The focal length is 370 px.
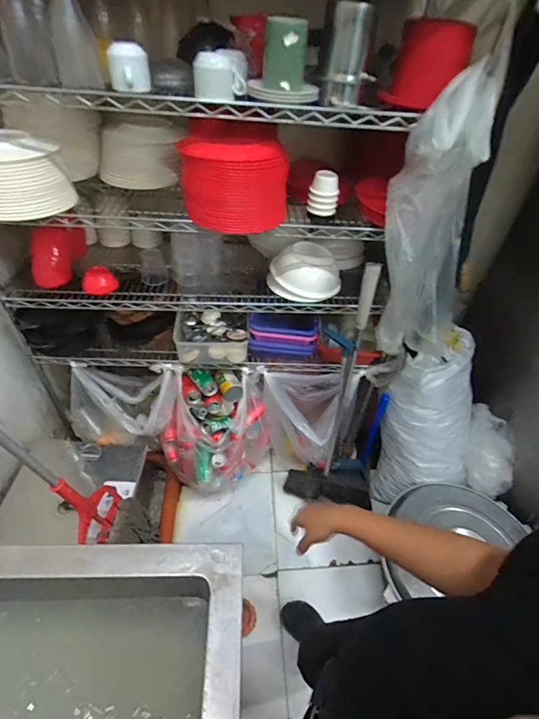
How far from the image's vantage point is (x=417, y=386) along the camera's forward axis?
1.187 m

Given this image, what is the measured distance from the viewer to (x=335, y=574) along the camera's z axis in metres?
1.313

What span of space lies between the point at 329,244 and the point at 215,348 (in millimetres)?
526

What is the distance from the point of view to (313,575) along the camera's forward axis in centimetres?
130.7

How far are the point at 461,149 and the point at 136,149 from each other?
82.6 cm

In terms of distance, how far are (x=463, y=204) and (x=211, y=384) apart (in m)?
0.832

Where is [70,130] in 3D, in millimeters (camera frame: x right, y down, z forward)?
(-529, -609, 991)

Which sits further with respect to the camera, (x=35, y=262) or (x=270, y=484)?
(x=270, y=484)

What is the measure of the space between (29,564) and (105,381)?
818 mm

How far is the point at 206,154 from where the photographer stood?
0.783m

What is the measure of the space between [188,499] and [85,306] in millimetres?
829

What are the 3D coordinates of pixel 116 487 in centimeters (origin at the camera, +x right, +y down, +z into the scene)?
(-48.0, 40.2, 116.7)

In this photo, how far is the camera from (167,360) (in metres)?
1.233

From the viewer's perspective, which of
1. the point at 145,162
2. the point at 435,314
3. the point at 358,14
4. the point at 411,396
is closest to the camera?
the point at 358,14

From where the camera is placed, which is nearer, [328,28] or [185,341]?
[328,28]

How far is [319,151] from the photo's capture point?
1.188m

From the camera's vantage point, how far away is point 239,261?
134.6 cm

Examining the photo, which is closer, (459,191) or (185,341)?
(459,191)

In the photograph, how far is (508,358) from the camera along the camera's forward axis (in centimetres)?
142.1

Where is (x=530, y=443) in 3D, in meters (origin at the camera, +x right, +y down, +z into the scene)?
(0.897, 0.288, 1.283)

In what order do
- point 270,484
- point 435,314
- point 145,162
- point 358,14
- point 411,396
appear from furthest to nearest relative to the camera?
point 270,484 → point 411,396 → point 145,162 → point 435,314 → point 358,14

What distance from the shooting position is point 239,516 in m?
1.475

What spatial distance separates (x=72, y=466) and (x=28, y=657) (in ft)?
2.956
